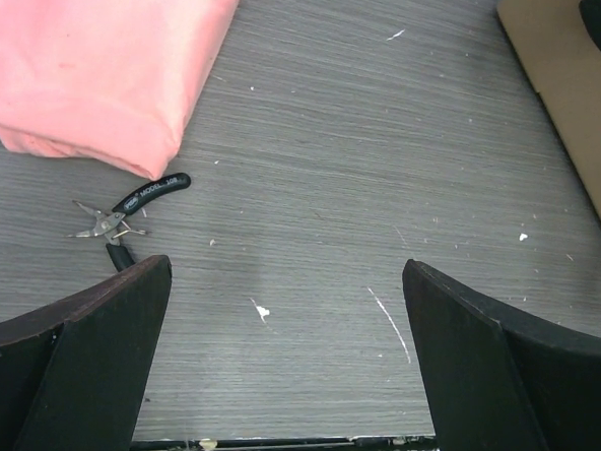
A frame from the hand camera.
Q: does the surface at (x=304, y=394) sit further than 6 inches away from the lens
Answer yes or no.
A: Yes
Q: Estimate the camera's range to the surface at (x=255, y=401). Use inches. Number only.
A: 12.4
Q: Find the depth of the surface at (x=303, y=86). Use inches. Number only.
A: 13.8
Q: Identify whichever of the surface at (x=50, y=388) and the surface at (x=312, y=288) lies farther from the camera.
A: surface at (x=312, y=288)
Q: distance from camera to the surface at (x=146, y=247)? Use inches. Number only.
A: 11.8
